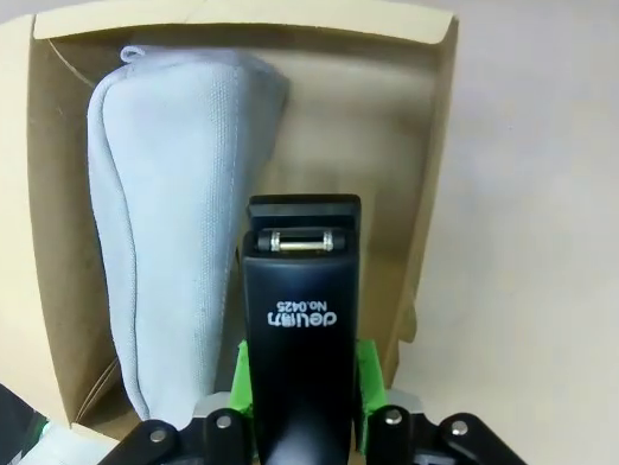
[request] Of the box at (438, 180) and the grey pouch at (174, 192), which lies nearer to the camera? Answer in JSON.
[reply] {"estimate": "grey pouch"}
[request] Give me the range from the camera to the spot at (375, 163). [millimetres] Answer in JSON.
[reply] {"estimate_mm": 229}
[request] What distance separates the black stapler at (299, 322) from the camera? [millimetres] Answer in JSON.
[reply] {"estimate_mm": 102}
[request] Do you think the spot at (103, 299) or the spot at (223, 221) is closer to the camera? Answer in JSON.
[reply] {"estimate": "spot at (223, 221)"}
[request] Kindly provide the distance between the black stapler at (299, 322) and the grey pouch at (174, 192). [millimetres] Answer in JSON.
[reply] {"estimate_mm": 91}
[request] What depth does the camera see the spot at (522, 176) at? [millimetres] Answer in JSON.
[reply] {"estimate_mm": 218}
